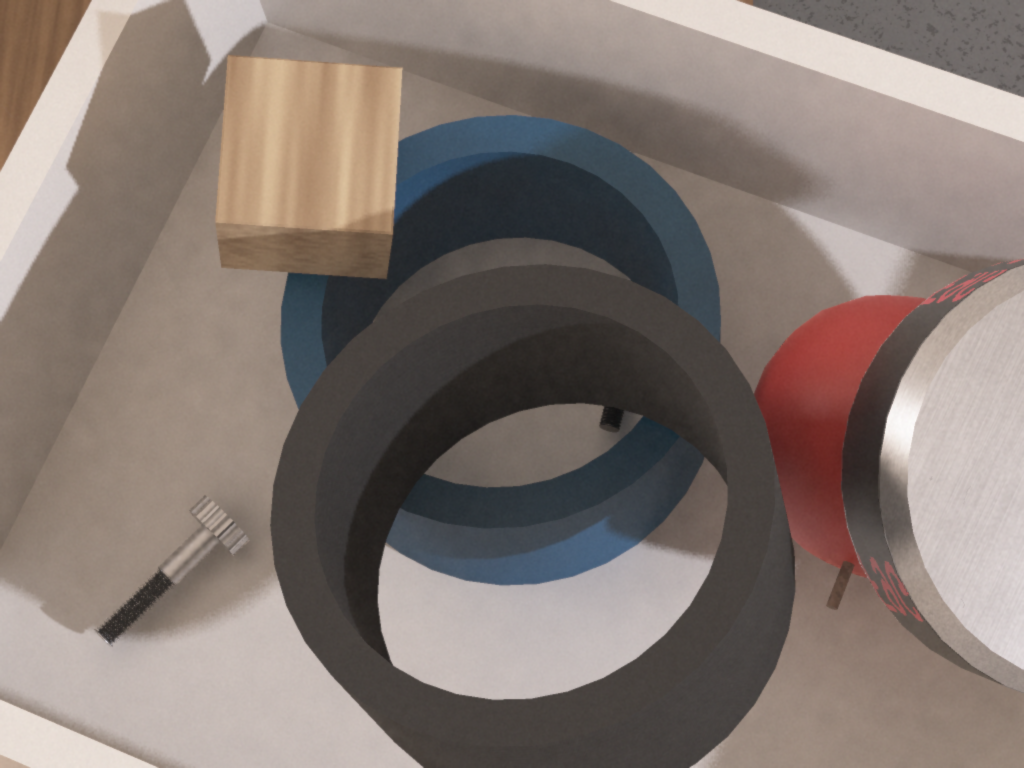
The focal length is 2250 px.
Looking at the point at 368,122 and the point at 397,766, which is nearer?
the point at 368,122

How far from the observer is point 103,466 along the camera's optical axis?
52.2 centimetres

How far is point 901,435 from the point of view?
0.411 metres

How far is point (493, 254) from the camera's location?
532mm

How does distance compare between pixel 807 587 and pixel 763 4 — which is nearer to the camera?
pixel 807 587

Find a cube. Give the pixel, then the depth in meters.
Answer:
[308, 166], 0.450 meters

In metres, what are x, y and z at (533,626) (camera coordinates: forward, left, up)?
(0.502, -0.005, -0.054)

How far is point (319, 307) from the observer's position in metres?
0.479

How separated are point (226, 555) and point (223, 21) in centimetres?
12.6

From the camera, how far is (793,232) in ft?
1.735

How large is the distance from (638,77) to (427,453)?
102 mm

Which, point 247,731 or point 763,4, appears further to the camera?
point 763,4

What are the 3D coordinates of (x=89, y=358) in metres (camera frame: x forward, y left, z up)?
(0.526, 0.099, 0.006)

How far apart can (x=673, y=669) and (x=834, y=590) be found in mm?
89

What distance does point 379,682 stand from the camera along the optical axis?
0.397 m

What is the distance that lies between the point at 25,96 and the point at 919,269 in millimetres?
223

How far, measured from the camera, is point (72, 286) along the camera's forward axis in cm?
50.1

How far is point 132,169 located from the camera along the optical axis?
1.673 feet
